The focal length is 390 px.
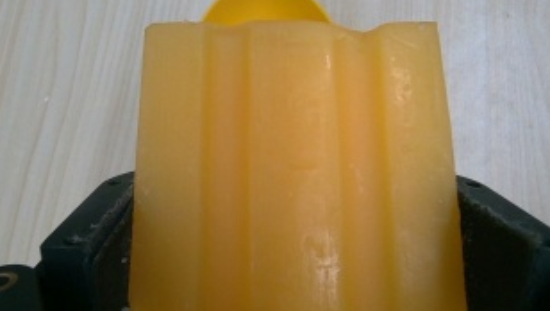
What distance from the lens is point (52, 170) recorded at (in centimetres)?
23.2

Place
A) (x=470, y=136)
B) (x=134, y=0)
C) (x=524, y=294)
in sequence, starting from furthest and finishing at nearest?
(x=134, y=0) → (x=470, y=136) → (x=524, y=294)

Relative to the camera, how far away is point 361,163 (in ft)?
0.26

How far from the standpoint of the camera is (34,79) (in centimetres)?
24.9

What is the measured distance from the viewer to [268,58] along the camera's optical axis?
0.270ft

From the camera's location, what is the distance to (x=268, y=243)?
0.07 meters

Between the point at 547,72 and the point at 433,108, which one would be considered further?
the point at 547,72

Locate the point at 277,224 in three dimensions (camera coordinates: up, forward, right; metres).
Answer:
(-0.013, 0.075, 0.000)

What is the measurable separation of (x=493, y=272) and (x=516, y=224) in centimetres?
1.1

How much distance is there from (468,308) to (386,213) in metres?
0.03

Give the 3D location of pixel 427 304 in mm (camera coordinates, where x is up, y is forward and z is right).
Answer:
(-29, 76, 30)

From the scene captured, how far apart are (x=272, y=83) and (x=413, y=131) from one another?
31 millimetres

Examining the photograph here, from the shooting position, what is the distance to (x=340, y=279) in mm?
75

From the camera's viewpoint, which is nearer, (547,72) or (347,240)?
(347,240)

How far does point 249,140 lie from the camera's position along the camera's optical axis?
79 mm

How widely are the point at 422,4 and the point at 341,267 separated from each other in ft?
0.68

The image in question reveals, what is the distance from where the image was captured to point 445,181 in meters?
0.08

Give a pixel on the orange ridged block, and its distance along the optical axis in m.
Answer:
[295, 213], 0.076 m
